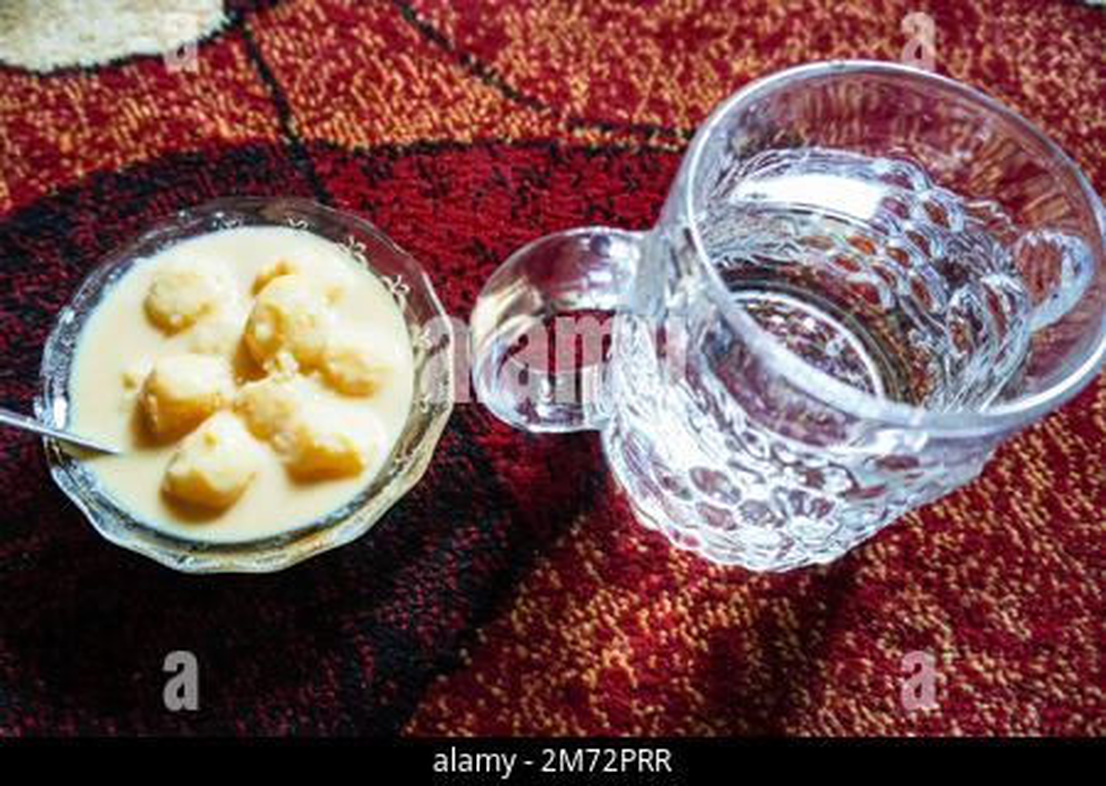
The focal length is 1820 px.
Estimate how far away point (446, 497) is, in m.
0.51
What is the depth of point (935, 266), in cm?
49.8
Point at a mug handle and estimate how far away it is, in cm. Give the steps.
Location: (532, 315)
Opposite edges: (509, 423), (593, 227)
Size in the image = sqrt((593 - 509)^2 + (423 - 227)^2) = 213 px
Physical size: about 5.6 cm
Depth = focal length * physical size / size in the image = 1820 * 5.6 / 213 = 47.8 cm
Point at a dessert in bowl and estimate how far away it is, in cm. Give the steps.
Location: (249, 386)
Opposite edges: (52, 460), (441, 313)
Size in the image = sqrt((441 - 52)^2 + (460 - 313)^2) = 416 px
Physical size: about 11.3 cm
Depth = focal length * physical size / size in the image = 1820 * 11.3 / 416 = 49.4 cm
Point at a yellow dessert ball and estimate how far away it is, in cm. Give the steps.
Location: (212, 465)
Opposite edges: (178, 499), (247, 431)
Size in the image = sqrt((247 - 178)^2 + (499 - 431)^2) = 97 px
Physical size: about 2.5 cm
Depth = focal length * physical size / size in the image = 1820 * 2.5 / 97 = 46.9 cm
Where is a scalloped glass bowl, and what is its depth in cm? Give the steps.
Location: (325, 526)
Opposite edges: (60, 482), (443, 310)
Size in the image = sqrt((443 - 60)^2 + (482 - 310)^2) = 420 px
Physical size: about 11.5 cm
Depth = focal length * physical size / size in the image = 1820 * 11.5 / 420 = 49.8 cm
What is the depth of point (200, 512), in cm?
48.1
